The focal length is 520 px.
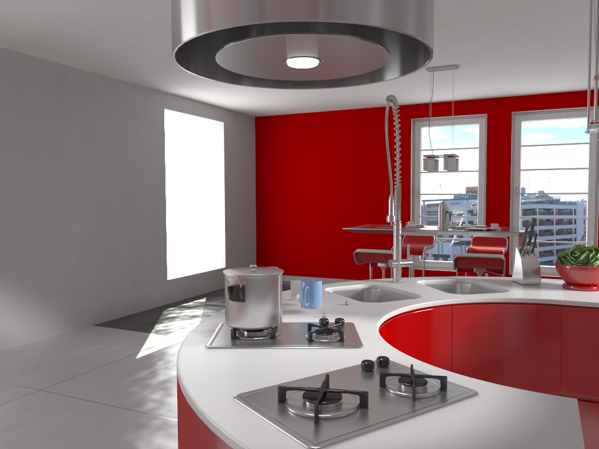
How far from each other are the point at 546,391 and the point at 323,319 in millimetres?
1158

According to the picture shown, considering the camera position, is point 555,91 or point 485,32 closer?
point 485,32

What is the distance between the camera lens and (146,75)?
217 inches

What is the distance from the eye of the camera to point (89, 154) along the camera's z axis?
5340 mm

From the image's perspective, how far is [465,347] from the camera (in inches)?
88.0

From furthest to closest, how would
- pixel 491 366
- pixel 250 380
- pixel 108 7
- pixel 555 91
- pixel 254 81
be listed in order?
pixel 555 91 → pixel 108 7 → pixel 491 366 → pixel 254 81 → pixel 250 380

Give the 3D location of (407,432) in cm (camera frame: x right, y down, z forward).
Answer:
(20, 38, 96)

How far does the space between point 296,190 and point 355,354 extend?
22.1 feet

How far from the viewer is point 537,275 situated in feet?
8.37

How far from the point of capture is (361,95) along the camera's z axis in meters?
6.63

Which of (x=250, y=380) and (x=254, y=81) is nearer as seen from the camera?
(x=250, y=380)

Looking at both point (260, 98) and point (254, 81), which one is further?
point (260, 98)

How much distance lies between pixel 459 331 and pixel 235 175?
5.98m

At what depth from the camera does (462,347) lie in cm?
223

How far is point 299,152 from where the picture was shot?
8049 mm

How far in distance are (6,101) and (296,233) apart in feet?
14.9

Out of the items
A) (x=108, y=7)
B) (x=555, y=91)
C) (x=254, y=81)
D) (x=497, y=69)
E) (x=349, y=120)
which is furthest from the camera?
(x=349, y=120)

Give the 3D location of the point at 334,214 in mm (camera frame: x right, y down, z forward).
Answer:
(527, -155, 7852)

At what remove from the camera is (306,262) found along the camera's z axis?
8.09 metres

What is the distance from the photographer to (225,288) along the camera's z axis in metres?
1.60

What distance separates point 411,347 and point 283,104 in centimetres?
565

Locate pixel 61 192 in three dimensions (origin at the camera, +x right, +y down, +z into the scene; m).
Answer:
(-2.29, -0.30, 5.04)

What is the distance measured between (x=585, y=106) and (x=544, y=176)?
37.7 inches
